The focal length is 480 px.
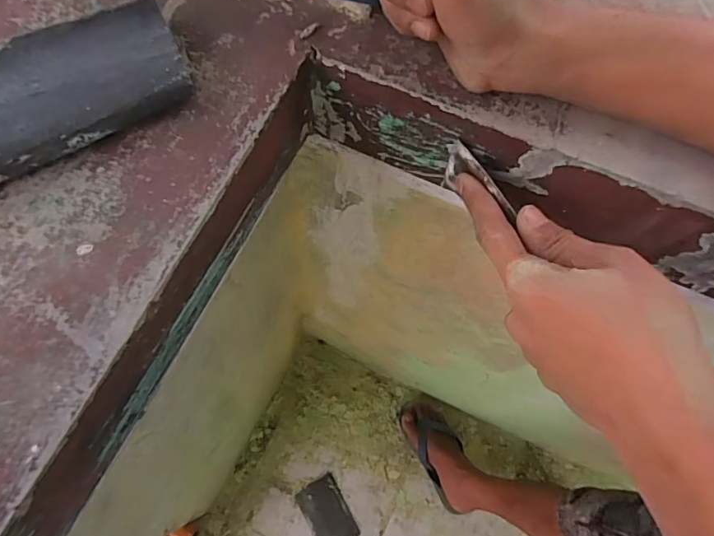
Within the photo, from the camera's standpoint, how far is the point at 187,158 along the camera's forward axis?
256 millimetres

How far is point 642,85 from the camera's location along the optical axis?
0.250 m

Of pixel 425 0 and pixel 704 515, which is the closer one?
pixel 704 515

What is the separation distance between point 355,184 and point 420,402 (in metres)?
0.754

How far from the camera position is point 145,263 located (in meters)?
0.234

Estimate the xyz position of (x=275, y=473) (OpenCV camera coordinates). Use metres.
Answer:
(-0.179, 0.444, 1.046)

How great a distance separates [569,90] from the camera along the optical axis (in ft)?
0.861

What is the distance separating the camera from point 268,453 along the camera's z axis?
1057 mm

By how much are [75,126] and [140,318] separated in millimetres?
102

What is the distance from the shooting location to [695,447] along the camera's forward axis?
20.1cm

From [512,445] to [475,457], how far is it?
0.294 ft

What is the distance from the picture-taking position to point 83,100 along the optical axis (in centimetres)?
23.9

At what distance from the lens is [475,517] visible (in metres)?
1.035

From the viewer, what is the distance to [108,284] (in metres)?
0.228

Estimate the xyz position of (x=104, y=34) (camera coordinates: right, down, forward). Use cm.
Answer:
(-13.7, -12.6, 25.5)

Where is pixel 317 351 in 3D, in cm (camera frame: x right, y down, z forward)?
(-9.5, 19.8, 115.2)

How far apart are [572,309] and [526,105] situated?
124 mm

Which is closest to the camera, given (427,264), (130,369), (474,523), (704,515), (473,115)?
(704,515)

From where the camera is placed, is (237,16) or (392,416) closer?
(237,16)

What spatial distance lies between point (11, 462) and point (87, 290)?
0.255 feet

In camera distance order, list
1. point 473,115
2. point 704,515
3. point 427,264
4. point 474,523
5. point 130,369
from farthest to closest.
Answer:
point 474,523 > point 427,264 > point 473,115 > point 130,369 > point 704,515

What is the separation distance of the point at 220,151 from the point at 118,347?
11.3 cm

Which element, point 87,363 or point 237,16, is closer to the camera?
point 87,363
